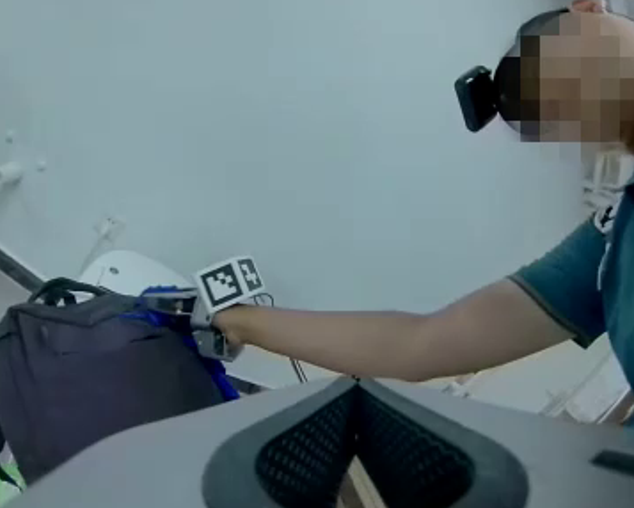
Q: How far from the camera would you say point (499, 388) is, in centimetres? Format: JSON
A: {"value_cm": 214.9}
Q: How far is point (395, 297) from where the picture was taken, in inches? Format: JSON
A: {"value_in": 48.8}
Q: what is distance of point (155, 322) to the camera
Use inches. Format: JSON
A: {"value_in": 16.7}
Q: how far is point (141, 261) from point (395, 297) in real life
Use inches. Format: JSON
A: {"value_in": 40.8}
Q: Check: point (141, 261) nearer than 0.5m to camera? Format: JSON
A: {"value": false}
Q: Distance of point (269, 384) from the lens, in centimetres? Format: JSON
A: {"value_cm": 129.8}
